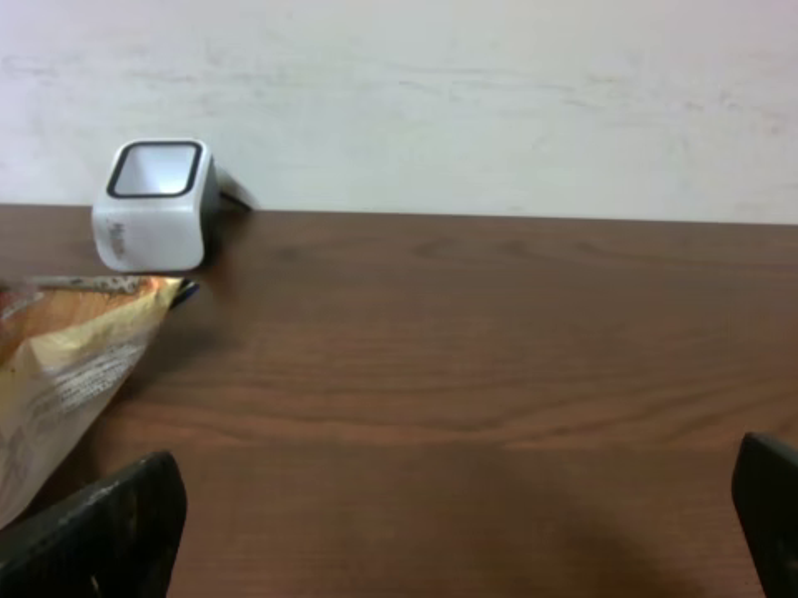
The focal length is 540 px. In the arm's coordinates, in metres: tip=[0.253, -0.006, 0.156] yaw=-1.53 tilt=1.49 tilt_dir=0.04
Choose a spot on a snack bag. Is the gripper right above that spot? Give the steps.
Snack bag: pixel (25, 372)
Going straight down, the gripper lands: below the picture
Gap right in the picture ≈ -0.207 m
Gap up in the picture ≈ 0.145 m
Picture right, in the arm's axes = (cos(yaw), sin(yaw)) = (cos(-1.53), sin(-1.53)) = (0.041, -0.999)
Picture up, in the arm's axes = (-sin(yaw), cos(yaw)) = (0.999, 0.041)
Move = gap right · picture right + gap up · picture up = -0.207 · (0.041, -0.999) + 0.145 · (0.999, 0.041) = (0.136, 0.213) m
Target = tip + move = (0.253, -0.006) + (0.136, 0.213) = (0.389, 0.207) m
Distance to move = √(0.136² + 0.213²) = 0.253 m
Lined up (within 0.02 m)? 0.253 ≥ 0.02, so no
